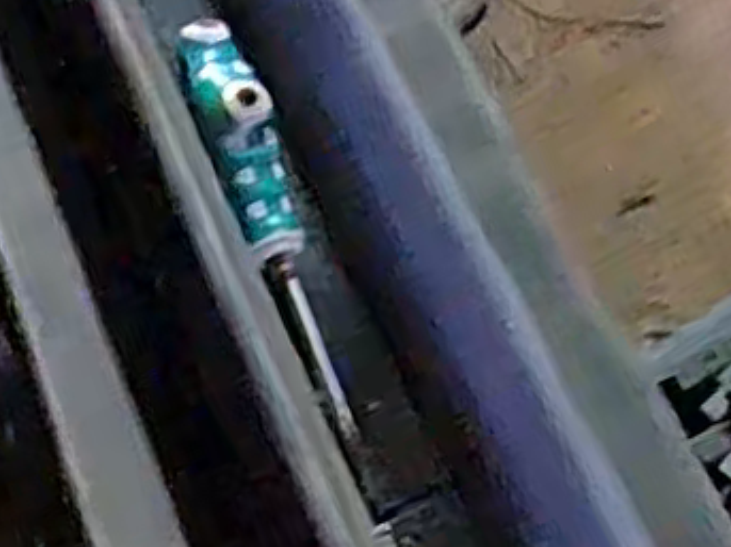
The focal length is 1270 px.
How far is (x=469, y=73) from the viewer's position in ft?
1.770

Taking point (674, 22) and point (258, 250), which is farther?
point (674, 22)

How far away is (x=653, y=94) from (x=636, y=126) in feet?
0.087

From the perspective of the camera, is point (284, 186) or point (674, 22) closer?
point (284, 186)

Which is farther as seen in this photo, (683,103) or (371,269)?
(683,103)

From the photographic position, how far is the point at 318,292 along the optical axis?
1.549 ft

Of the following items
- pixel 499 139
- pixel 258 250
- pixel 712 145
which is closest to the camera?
pixel 258 250

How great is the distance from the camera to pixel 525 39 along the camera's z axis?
83.8 centimetres

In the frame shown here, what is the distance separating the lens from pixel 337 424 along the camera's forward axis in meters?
0.461

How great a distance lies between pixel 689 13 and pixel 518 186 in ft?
1.298

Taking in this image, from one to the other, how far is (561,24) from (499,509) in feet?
1.539

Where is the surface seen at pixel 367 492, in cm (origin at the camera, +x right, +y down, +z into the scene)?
(0.0, 7.8, 45.6)

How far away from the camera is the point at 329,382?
1.529ft

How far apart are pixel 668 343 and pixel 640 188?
109 millimetres

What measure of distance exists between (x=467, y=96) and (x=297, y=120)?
0.084 m

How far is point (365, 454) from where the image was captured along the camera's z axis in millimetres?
460

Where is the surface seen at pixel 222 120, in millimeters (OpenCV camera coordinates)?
(-53, -58, 471)

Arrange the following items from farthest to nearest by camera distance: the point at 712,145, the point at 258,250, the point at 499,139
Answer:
the point at 712,145
the point at 499,139
the point at 258,250

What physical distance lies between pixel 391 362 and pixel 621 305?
345 mm

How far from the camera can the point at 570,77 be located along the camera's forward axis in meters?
0.834

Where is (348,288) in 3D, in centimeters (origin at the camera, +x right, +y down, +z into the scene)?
(-0.7, 0.5, 47.5)

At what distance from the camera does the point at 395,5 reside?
0.538 metres

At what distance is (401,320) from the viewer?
0.473 m
